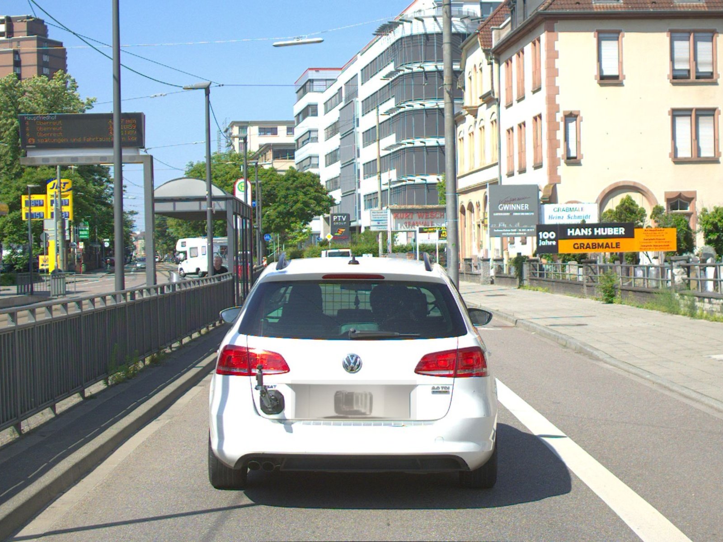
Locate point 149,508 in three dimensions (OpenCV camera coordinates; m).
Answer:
(-1.16, 1.30, 8.54)

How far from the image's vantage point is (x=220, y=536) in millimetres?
8077

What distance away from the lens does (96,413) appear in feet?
43.9

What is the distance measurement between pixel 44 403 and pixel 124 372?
155 inches

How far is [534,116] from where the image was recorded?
72.4 m

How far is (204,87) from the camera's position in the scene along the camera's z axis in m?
30.4

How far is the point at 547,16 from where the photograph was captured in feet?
218

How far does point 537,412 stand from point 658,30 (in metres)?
53.8

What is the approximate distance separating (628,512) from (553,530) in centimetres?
73

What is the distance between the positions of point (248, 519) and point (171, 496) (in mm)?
1031

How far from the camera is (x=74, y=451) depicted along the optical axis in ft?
35.5

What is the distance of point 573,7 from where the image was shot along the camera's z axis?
6618cm

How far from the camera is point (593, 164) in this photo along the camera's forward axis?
217 feet

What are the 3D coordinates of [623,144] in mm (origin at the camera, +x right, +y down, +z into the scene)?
(11238, -5404, 66292)

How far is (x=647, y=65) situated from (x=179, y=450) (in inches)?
2235

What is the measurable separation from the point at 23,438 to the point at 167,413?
2639 millimetres

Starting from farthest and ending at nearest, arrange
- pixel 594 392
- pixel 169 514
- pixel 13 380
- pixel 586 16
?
pixel 586 16
pixel 594 392
pixel 13 380
pixel 169 514

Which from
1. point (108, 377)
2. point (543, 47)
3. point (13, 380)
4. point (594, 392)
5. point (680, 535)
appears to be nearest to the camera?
point (680, 535)

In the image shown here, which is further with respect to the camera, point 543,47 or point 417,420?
point 543,47

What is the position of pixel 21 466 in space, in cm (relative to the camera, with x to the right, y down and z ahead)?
(-221, 126, 1006)

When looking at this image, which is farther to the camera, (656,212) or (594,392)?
(656,212)

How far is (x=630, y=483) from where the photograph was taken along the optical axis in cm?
999

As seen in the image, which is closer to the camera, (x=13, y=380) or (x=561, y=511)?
(x=561, y=511)
